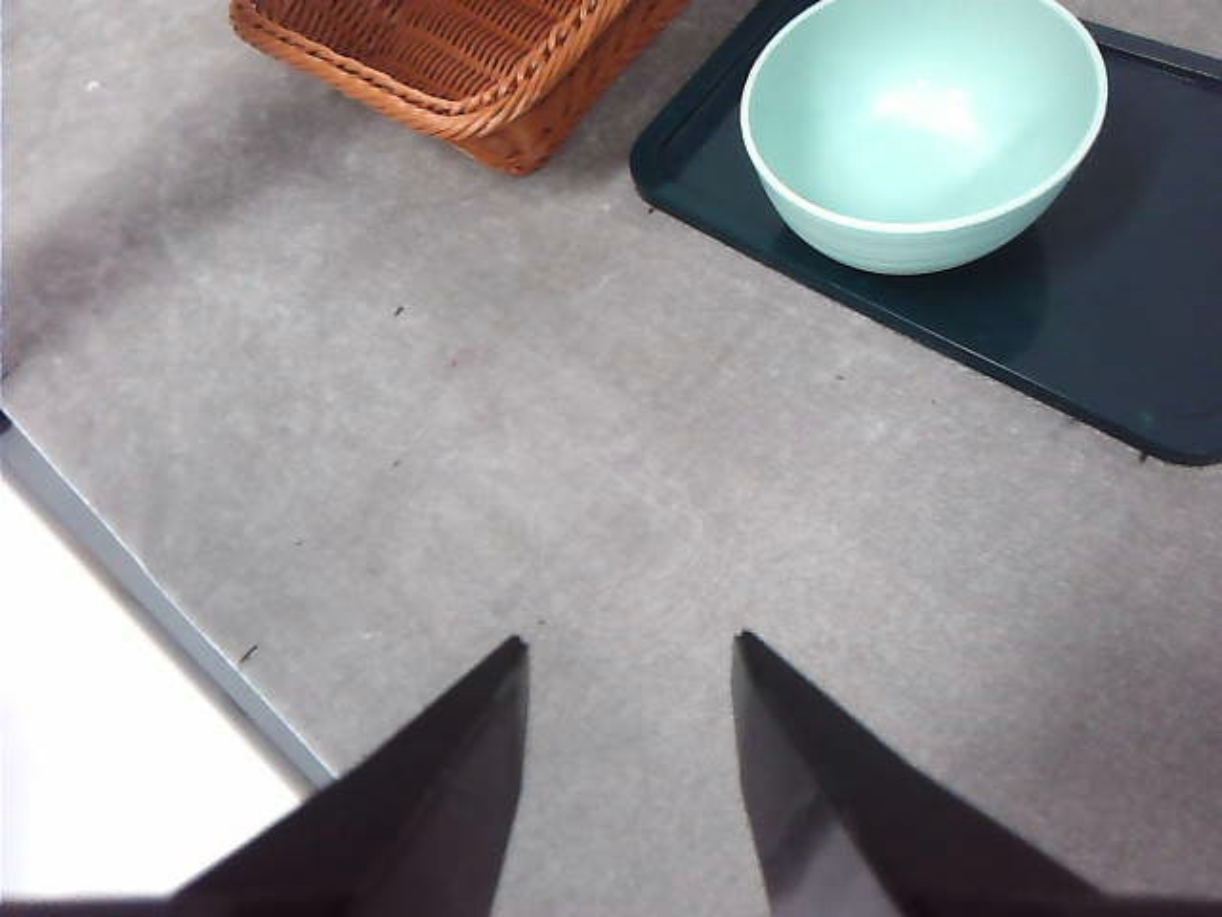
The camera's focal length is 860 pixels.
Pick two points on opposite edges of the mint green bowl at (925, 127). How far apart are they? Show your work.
Physical span: about 11.4 cm
Edges: (743, 137), (1096, 137)
Span in the image = 1096 - 743 = 353 px
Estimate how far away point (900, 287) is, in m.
0.333
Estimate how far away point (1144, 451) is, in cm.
28.8
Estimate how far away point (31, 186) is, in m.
0.494
